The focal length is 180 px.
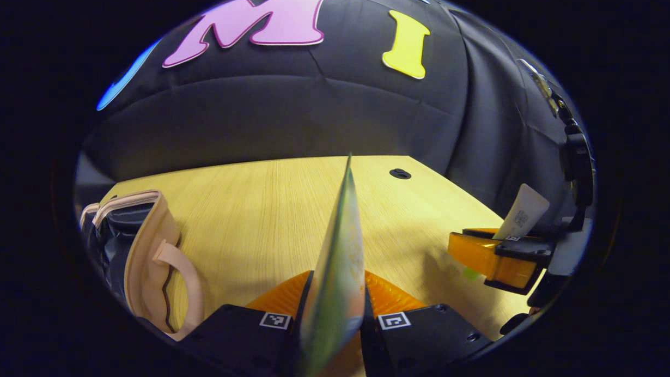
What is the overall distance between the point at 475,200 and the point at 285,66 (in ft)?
1.831

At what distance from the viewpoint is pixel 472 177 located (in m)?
0.505

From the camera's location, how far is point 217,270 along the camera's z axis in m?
0.147

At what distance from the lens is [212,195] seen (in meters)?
0.279

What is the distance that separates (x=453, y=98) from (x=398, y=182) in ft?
1.461

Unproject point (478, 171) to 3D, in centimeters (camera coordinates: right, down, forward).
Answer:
(52.8, -7.4, 48.0)

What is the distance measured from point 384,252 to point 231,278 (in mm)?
186

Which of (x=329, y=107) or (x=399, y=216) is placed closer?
(x=399, y=216)

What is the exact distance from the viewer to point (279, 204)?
277 mm

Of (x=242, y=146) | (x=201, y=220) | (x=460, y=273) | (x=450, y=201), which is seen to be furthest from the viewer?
(x=242, y=146)

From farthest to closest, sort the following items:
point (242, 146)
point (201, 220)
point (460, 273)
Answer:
point (242, 146) > point (201, 220) > point (460, 273)

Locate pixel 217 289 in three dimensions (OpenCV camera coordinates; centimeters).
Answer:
(-12.7, 12.2, 12.5)

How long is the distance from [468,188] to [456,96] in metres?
0.392

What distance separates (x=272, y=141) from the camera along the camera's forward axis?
39.2cm

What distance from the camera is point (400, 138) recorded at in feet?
1.604

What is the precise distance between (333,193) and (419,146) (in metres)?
0.394

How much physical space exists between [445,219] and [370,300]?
251 millimetres

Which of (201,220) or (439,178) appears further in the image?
(439,178)

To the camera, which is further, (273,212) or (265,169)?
(265,169)

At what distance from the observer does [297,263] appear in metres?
0.178

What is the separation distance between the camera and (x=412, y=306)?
72 millimetres

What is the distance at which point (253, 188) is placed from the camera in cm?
31.2

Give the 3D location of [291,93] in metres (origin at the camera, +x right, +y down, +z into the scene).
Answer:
(-0.094, -0.236, 0.321)
